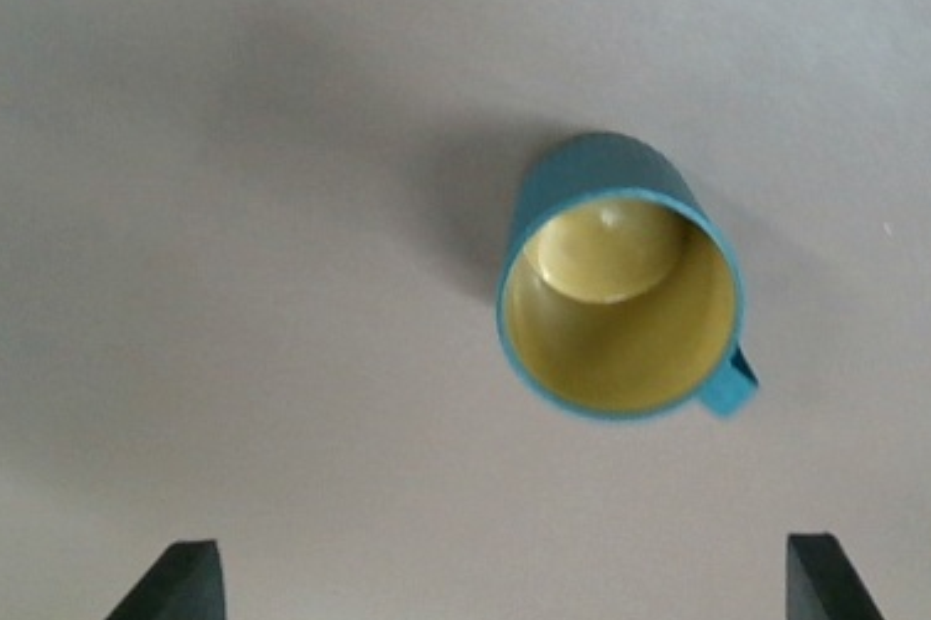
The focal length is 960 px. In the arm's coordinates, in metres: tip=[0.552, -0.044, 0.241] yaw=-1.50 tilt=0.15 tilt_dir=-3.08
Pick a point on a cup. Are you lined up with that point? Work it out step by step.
Cup: pixel (618, 310)
Where the gripper would land: (537, 196)
Error right in the picture ≈ 0.033 m
Error up in the picture ≈ -0.044 m
Picture right, in the arm's axes = (cos(yaw), sin(yaw)) = (cos(-1.50), sin(-1.50)) = (0.071, -0.997)
Picture up, in the arm's axes = (-sin(yaw), cos(yaw)) = (0.997, 0.071)
Move = error right × picture right + error up × picture up = 0.033 × (0.071, -0.997) + (-0.044) × (0.997, 0.071) = (-0.042, -0.036) m
Target = tip + move = (0.552, -0.044) + (-0.042, -0.036) = (0.510, -0.080) m
Length of the move = √((-0.042)² + (-0.036)²) = 0.055 m
Lined up (within 0.02 m)? 0.055 ≥ 0.02, so no
